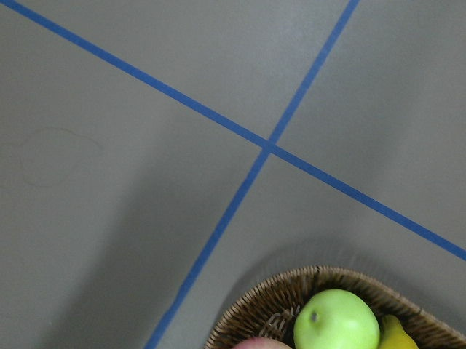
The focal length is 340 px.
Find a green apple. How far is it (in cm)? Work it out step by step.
Pixel: (336, 320)
Endpoints: (296, 318), (376, 318)
Size in pixels = 376 - 296 = 80 px
True size: about 6.9 cm
Distance from the camera = focal length * true size / size in pixels = 340 * 6.9 / 80 = 29.3 cm
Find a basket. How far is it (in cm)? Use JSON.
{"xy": [264, 313], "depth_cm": 33.5}
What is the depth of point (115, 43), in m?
0.38
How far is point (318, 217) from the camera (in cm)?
36.3
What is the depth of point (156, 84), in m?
0.38
